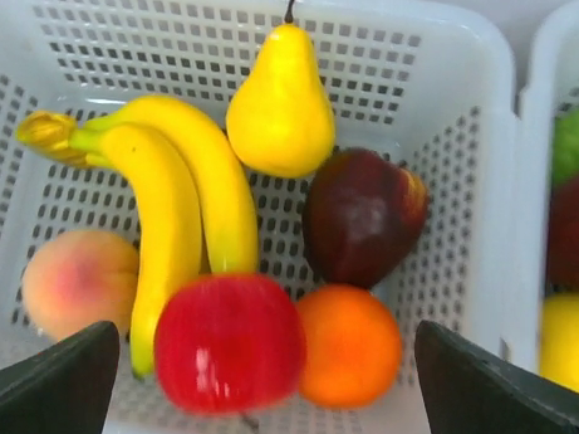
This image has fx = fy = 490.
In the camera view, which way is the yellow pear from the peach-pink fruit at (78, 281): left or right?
Right
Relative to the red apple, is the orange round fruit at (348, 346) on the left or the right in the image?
Right
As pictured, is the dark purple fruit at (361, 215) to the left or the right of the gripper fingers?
Right
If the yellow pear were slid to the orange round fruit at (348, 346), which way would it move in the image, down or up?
Down
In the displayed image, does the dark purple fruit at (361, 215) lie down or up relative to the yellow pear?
Down
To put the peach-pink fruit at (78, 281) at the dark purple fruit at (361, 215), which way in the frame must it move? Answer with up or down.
Up
